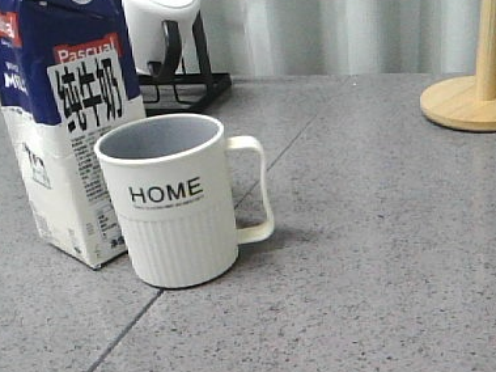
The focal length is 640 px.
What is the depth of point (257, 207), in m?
0.528
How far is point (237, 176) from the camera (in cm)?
58.5
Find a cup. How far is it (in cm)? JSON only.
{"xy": [162, 163], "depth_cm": 38.3}
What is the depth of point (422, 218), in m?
0.484
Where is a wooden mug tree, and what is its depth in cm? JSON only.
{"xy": [483, 102], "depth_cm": 63.5}
